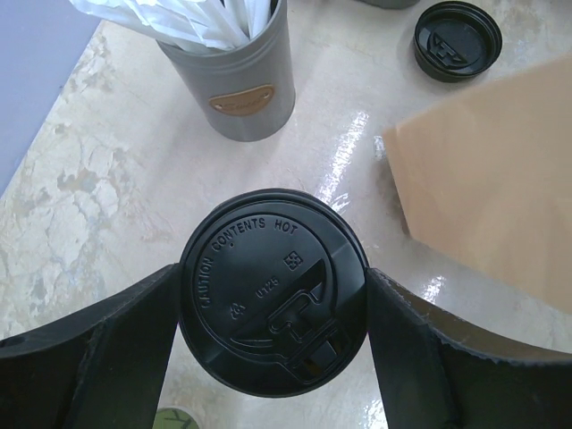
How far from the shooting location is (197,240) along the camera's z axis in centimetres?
14.7

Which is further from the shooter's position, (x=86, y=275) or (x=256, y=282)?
(x=86, y=275)

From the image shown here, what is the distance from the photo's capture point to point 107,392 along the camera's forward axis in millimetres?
84

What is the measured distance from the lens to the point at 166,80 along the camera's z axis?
40.5 centimetres

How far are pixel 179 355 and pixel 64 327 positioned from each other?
0.987 feet

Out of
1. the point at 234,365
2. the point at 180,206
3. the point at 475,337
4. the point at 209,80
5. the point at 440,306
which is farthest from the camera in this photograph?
the point at 180,206

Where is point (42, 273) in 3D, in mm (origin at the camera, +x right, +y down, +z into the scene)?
(-272, 62, 375)

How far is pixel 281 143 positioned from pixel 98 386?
330 mm

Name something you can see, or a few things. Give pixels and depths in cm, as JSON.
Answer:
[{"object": "black lid", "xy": [273, 290], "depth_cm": 14.3}]

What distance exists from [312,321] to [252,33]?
20.3 centimetres

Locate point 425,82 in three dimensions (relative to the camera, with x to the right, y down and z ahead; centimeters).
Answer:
(15.0, -15.1, 38.7)

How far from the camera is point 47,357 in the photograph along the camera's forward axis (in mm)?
63

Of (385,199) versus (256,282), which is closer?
(256,282)

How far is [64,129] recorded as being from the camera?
403 mm

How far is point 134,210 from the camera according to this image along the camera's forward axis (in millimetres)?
382

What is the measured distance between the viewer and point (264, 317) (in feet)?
0.465

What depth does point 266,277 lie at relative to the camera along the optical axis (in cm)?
14.3

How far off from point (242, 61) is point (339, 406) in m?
0.320
